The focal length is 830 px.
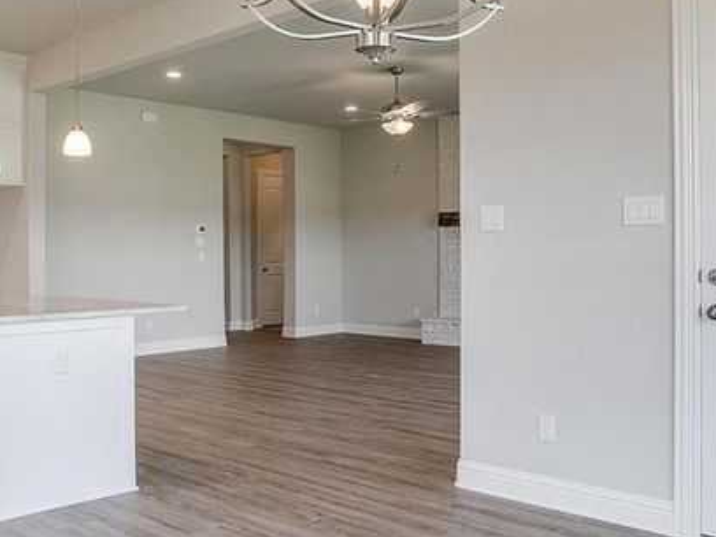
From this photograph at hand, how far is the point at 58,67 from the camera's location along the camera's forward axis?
21.9 feet

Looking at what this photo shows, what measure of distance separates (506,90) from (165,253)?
6065 millimetres

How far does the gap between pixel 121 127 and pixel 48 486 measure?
5754 mm

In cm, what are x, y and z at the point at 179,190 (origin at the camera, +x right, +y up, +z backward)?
(-206, 90, -930)

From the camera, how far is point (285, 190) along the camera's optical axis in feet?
35.0

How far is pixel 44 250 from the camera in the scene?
24.2 feet

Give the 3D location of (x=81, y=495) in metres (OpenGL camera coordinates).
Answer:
(-1.28, -1.04, -3.71)

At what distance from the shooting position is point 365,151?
1102 cm

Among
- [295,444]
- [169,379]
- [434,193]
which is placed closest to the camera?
[295,444]

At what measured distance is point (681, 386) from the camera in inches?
132

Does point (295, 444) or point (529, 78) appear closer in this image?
point (529, 78)

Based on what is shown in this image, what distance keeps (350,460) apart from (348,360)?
3945 mm

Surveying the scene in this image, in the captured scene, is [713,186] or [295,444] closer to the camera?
[713,186]

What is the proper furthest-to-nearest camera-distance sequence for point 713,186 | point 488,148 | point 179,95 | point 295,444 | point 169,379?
1. point 179,95
2. point 169,379
3. point 295,444
4. point 488,148
5. point 713,186

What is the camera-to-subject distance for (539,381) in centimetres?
375

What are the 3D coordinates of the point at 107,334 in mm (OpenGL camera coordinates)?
(-1192, -312, -3828)

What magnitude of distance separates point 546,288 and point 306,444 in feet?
6.21

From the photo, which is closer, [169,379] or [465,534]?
[465,534]

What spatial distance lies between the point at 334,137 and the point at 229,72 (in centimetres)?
367

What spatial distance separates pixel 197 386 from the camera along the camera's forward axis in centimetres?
687

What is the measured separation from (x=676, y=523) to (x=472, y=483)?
0.93m

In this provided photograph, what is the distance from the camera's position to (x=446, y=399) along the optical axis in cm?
639

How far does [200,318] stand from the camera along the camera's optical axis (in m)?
9.51
